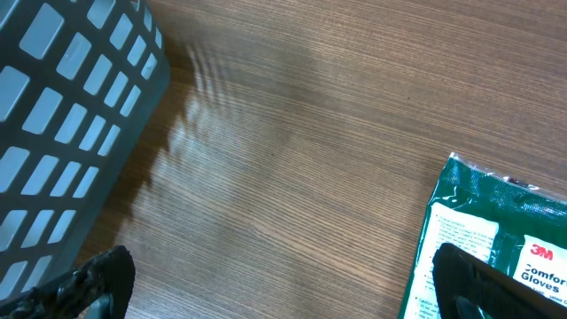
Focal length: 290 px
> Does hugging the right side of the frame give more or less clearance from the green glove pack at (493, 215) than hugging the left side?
less
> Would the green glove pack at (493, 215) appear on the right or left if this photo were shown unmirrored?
right
